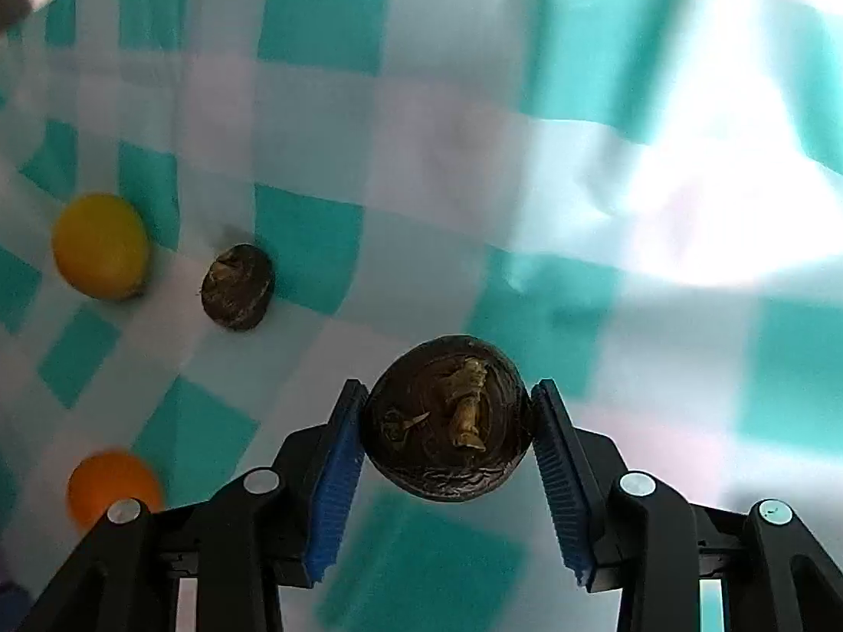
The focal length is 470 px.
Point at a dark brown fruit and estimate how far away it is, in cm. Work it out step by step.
Position in the image: (444, 420)
Opposite edges: (390, 479), (509, 361)
Size in the image = sqrt((509 - 390)^2 + (479 - 361)^2) = 168 px
Real size: about 3.8 cm
Depth = focal length * real size / size in the image = 470 * 3.8 / 168 = 10.6 cm
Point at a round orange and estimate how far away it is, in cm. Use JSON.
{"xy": [108, 476], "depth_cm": 13.7}
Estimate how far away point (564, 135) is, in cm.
15.8
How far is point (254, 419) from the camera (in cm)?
17.2
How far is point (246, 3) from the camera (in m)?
0.163
